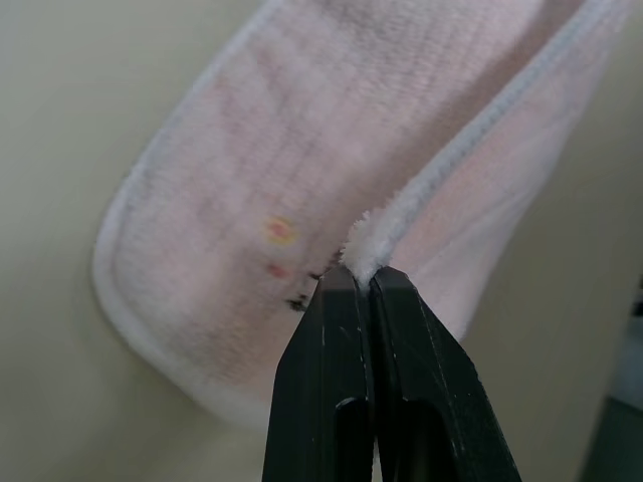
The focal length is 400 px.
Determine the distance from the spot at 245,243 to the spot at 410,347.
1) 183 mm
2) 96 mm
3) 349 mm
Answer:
2
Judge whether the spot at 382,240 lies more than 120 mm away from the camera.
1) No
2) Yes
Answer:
1
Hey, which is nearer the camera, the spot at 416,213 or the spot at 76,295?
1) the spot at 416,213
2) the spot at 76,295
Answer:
1
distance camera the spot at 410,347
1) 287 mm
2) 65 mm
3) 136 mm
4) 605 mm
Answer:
2
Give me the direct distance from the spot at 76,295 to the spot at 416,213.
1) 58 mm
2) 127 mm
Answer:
2
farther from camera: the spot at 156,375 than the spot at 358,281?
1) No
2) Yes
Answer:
2
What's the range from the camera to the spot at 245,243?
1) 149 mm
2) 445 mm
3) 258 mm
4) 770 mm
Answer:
1
